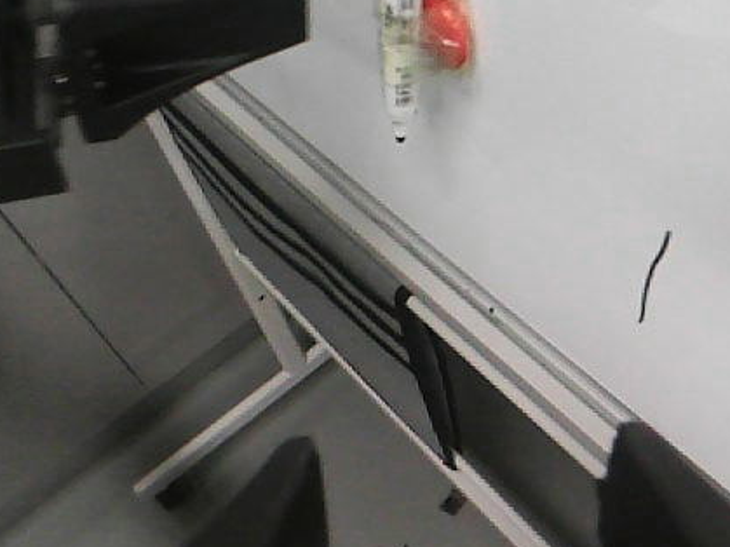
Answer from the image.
What is the distance that the fingertips are from the marker?
[1] 9.0 inches [2] 18.7 inches [3] 39.0 inches [4] 81.5 inches
[1] 9.0 inches
